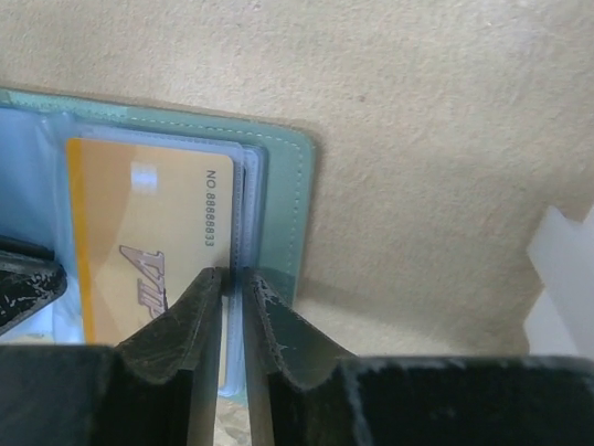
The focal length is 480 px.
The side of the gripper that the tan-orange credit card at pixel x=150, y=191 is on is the left.
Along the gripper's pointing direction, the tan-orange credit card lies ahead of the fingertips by 2.4 cm.
